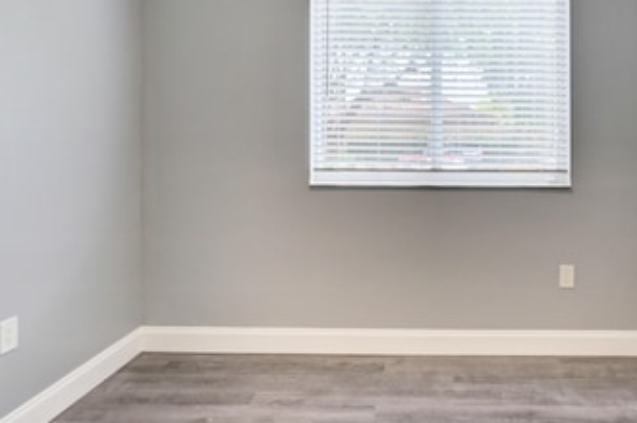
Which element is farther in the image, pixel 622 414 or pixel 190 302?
pixel 190 302

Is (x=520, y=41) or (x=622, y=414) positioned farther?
(x=520, y=41)

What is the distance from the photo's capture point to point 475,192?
2.99 meters

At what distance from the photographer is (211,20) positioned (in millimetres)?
3131

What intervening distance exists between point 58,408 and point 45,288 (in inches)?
20.4

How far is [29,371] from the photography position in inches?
102

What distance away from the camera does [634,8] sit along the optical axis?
274 centimetres

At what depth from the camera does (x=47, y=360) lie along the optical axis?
269cm

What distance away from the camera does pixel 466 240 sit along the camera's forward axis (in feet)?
9.95

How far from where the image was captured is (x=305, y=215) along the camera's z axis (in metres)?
3.17

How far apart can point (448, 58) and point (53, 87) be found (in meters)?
1.84

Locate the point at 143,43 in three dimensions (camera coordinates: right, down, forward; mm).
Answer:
(-917, -916, 3213)

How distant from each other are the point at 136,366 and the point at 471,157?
202cm

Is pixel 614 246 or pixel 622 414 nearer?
pixel 622 414

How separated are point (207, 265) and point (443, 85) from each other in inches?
62.4

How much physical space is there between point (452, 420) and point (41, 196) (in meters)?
1.91

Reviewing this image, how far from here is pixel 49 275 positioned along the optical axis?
267 cm

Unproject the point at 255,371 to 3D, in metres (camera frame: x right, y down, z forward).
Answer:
(-0.28, 0.77, 3.06)

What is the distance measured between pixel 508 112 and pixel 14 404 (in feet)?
8.16

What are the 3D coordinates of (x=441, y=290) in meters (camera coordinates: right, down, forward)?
(0.67, 0.41, 3.09)

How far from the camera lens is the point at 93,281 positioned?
9.78ft
